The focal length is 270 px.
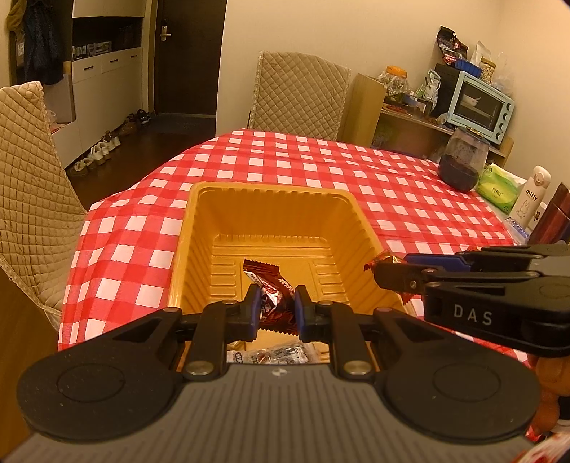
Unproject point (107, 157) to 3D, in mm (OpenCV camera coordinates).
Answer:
(-1534, -639, 1901)

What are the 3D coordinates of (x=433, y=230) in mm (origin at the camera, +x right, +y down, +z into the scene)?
(281, 0, 454)

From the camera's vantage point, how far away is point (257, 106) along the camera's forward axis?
114.8 cm

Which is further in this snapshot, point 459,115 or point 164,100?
point 164,100

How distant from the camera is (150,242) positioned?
324mm

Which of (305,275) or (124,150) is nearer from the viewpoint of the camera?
(305,275)

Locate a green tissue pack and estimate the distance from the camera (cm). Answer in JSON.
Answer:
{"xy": [500, 186], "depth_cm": 60.8}

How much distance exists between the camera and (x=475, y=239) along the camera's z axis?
1.505ft

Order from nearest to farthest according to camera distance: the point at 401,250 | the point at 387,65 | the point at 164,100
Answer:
the point at 401,250 < the point at 387,65 < the point at 164,100

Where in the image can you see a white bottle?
[530,197]

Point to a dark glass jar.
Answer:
(463, 163)

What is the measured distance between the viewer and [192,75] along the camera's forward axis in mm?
2582

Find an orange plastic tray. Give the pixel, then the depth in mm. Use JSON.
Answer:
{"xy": [271, 202], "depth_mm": 352}

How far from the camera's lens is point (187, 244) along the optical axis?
250mm

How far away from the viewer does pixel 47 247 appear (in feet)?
1.943

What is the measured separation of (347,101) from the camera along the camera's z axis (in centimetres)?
138.8

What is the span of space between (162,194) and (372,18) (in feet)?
4.700

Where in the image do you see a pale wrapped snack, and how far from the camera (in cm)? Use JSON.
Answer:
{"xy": [275, 356], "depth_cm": 22.2}

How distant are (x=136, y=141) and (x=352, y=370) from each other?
2.793 meters

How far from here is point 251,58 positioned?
3.967 ft

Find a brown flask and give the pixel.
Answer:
(555,217)

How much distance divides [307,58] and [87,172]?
1873 mm

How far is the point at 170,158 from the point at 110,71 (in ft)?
3.664
